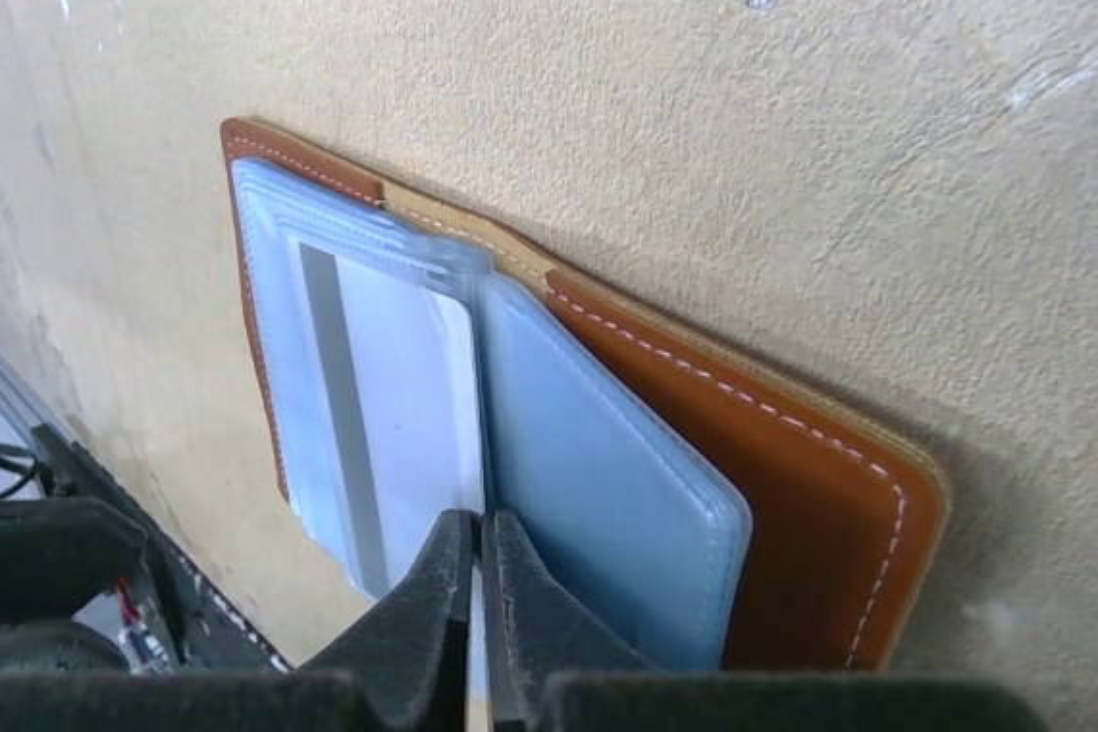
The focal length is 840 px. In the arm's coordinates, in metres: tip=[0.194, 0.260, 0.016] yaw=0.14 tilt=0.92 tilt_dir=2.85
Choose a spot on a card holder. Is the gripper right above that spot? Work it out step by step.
Card holder: at (842, 486)
Spot straight below the gripper: (517, 503)
Gap right in the picture ≈ 0.059 m
Gap up in the picture ≈ 0.037 m
Picture right, in the arm's axes = (cos(yaw), sin(yaw)) = (cos(0.14), sin(0.14)) = (0.990, 0.140)
Picture up, in the arm's axes = (-sin(yaw), cos(yaw)) = (-0.140, 0.990)
Move = gap right × picture right + gap up × picture up = 0.059 × (0.990, 0.140) + 0.037 × (-0.140, 0.990) = (0.053, 0.045) m
Target = tip + move = (0.194, 0.260) + (0.053, 0.045) = (0.247, 0.305) m
Distance to move = √(0.053² + 0.045²) = 0.070 m
Lined up (within 0.02 m)? 0.070 ≥ 0.02, so no
